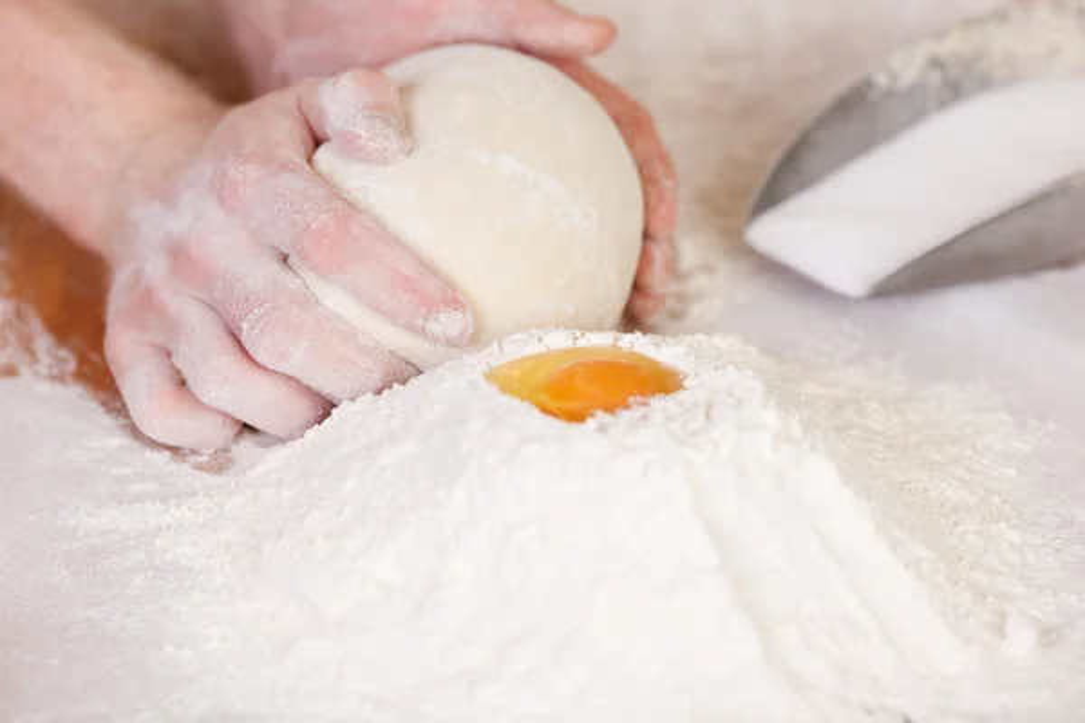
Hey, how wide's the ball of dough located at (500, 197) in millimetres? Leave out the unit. 120
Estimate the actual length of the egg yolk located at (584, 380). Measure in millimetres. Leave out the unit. 60
